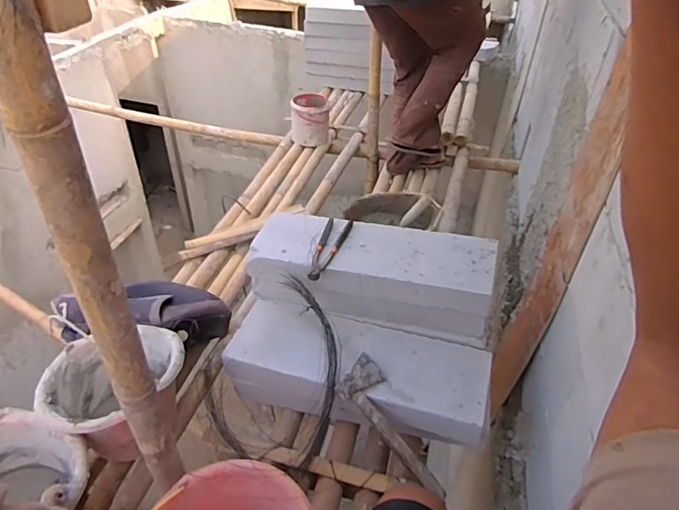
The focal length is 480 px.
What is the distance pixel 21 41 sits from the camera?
0.410 m

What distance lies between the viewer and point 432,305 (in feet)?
3.601

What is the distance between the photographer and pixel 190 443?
1.178 m

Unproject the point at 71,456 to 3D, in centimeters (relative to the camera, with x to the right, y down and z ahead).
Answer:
(-52.4, 39.3, 93.1)

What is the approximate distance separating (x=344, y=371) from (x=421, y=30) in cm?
120.0

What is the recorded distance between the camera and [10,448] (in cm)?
95.1

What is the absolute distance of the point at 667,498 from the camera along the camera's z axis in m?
0.185

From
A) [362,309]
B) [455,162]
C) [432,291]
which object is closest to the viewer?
[432,291]

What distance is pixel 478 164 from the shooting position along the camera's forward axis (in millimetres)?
2385

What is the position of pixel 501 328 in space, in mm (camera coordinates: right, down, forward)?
(537, 244, 1586)

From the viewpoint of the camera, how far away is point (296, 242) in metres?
1.214

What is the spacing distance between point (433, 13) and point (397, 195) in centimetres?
61.5

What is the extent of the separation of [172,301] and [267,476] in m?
0.533

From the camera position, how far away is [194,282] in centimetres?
158.2

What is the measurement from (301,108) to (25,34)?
6.205 ft

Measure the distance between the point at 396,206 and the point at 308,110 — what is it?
2.940ft

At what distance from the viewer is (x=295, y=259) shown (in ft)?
3.855

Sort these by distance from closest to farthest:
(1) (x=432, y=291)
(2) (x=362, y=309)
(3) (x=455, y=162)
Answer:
(1) (x=432, y=291) < (2) (x=362, y=309) < (3) (x=455, y=162)

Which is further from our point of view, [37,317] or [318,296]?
[37,317]

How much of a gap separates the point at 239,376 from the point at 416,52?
1325 millimetres

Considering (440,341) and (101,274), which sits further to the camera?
(440,341)

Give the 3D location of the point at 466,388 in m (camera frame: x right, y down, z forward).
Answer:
(0.275, 0.290, 1.039)
